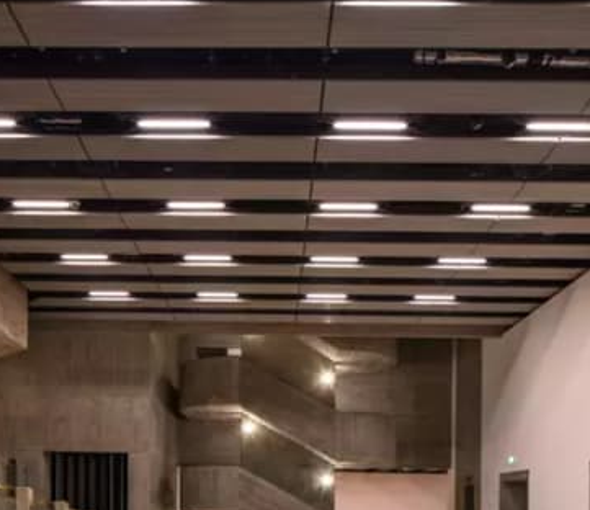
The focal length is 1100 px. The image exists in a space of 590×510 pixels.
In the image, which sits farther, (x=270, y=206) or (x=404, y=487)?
(x=404, y=487)

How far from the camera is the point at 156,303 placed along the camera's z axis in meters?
20.0

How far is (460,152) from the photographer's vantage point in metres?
11.3

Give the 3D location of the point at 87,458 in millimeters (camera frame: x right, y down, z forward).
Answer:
(-4517, 4429, 23717)

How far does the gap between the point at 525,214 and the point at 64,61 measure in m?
6.64

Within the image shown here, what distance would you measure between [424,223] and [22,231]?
17.8 ft

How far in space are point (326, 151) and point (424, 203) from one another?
95.6 inches

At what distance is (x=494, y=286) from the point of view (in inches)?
713

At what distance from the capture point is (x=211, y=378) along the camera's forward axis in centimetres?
2848

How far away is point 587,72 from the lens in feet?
30.2

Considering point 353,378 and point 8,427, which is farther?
point 353,378

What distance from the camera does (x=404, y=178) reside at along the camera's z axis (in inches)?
474

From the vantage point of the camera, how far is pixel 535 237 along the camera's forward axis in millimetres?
14886

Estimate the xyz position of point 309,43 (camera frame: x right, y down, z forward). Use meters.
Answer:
(0.11, -1.62, 8.49)

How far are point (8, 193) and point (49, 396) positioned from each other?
406 inches

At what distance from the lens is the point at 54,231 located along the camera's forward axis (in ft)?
48.7

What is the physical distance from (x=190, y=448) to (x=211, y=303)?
1123 cm

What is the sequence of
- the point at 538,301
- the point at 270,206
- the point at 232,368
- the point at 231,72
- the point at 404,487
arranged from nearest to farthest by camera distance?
the point at 231,72 < the point at 270,206 < the point at 538,301 < the point at 232,368 < the point at 404,487

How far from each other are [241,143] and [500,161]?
273 cm

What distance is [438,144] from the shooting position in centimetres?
1104

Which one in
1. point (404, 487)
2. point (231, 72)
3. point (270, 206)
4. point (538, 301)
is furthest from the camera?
point (404, 487)

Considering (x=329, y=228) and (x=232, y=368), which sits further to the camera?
(x=232, y=368)

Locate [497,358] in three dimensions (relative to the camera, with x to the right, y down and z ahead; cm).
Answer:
(419, 215, 2294)
